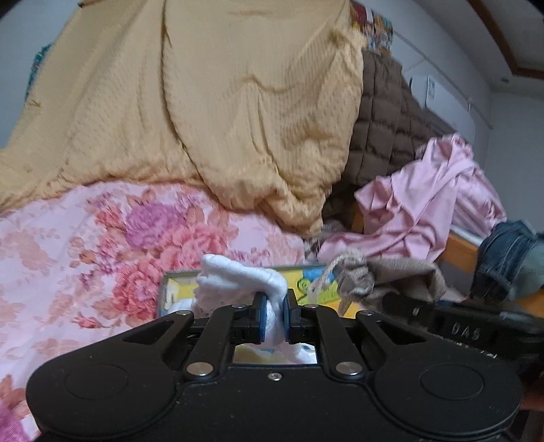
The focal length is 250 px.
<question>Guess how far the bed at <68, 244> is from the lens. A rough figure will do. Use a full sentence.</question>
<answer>From the lens, the bed at <68, 244> is about 14 inches away.</answer>
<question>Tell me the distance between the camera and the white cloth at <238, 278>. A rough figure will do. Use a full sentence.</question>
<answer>The white cloth at <238, 278> is at a depth of 5 inches.</answer>
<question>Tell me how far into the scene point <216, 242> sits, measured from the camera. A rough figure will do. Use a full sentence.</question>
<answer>Point <216, 242> has a depth from the camera of 21 inches.</answer>
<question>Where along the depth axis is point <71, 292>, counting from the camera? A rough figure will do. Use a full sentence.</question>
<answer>In this image, the depth of point <71, 292> is roughly 12 inches.</answer>
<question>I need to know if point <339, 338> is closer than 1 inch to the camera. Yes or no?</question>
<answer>No.</answer>
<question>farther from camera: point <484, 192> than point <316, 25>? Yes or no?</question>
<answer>No.</answer>
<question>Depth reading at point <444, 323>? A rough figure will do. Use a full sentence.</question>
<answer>The camera sees point <444, 323> at a depth of 5 inches.</answer>
